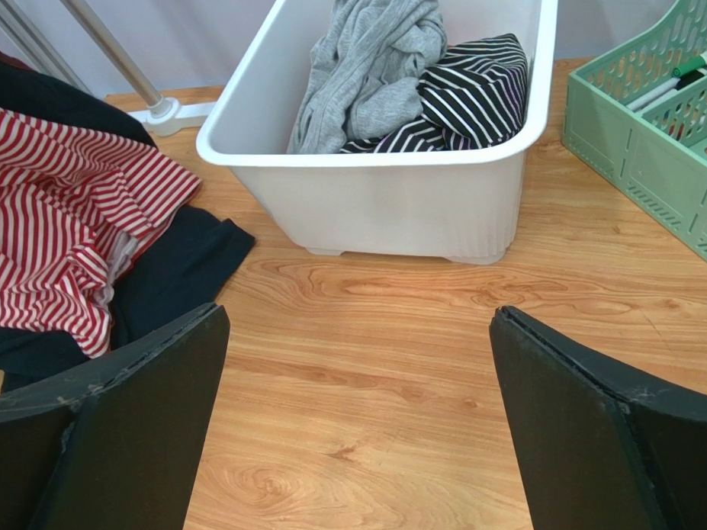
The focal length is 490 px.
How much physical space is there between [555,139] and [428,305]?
241 mm

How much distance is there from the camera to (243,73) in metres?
0.456

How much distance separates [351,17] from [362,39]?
5.0 cm

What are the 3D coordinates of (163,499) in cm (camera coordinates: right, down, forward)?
(-4.1, 5.1, 10.7)

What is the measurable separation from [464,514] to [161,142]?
642 millimetres

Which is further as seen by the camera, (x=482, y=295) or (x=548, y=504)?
(x=482, y=295)

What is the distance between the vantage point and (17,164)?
0.480 meters

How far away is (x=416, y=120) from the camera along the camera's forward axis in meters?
0.415

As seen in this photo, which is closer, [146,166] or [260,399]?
[260,399]

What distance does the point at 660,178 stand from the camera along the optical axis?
16.17 inches

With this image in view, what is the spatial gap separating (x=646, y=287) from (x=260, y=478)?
1.193 feet

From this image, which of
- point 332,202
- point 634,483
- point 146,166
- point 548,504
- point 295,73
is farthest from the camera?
point 146,166

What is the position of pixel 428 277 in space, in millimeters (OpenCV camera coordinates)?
(72, 12, 477)

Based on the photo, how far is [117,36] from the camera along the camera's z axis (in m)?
0.758

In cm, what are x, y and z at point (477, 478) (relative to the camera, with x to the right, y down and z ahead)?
(9.3, 16.0, 36.8)

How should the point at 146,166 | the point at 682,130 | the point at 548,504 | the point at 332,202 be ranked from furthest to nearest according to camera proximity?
the point at 146,166 → the point at 682,130 → the point at 332,202 → the point at 548,504

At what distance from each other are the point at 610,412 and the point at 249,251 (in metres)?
0.510

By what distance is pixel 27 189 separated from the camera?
512 mm

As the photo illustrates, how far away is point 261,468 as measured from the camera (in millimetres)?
417

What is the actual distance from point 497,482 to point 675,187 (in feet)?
0.910

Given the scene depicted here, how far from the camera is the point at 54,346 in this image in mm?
509

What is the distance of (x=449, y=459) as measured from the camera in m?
0.380

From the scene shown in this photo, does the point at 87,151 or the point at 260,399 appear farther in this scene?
the point at 87,151
